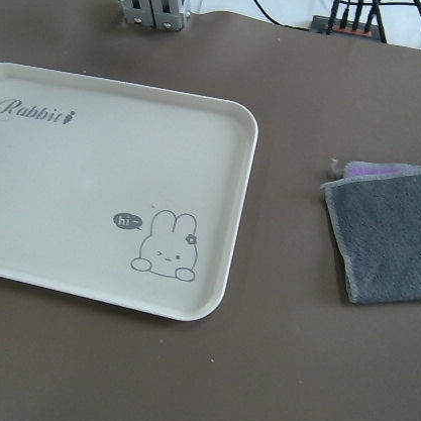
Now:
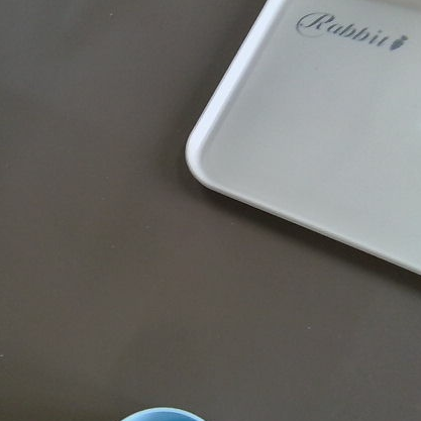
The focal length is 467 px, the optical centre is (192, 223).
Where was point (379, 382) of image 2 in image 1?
[64, 380]
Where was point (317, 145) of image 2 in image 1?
[14, 210]
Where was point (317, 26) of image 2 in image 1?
[9, 111]
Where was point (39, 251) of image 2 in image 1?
out of view
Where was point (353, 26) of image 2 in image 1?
[36, 108]
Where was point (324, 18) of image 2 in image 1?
[14, 104]
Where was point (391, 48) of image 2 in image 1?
[63, 123]
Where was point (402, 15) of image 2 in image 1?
[71, 94]
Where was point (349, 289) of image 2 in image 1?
[42, 317]
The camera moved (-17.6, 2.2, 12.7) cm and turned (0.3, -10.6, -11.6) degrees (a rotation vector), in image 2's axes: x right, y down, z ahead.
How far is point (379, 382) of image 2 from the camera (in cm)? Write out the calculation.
Match in image 1: (64, 380)
Lens distortion: small
With the camera's turn undone = (64, 380) rotated by (-0.3, 10.6, 11.6) degrees = (125, 357)
Disparity in x = 125 - 379 = -254 px
Pixels from centre = 125 - 192 = -67 px
Depth = (focal length * move right - pixels from centre * move ahead) / disparity = (467 * (-17.6) - (-67) * 12.7) / (-254) = (-8219.2 - (-850.9)) / (-254) = -7368.3 / (-254) = 29.0 cm
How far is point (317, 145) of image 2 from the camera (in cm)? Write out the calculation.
Match in image 1: (14, 210)
Lens distortion: small
With the camera's turn undone = (14, 210) rotated by (-0.3, 10.6, 11.6) degrees = (112, 188)
Disparity in x = 112 - 317 = -205 px
Pixels from centre = 112 - 192 = -80 px
Depth = (focal length * move right - pixels from centre * move ahead) / disparity = (467 * (-17.6) - (-80) * 12.7) / (-205) = (-8219.2 - (-1016)) / (-205) = -7203.2 / (-205) = 35.1 cm
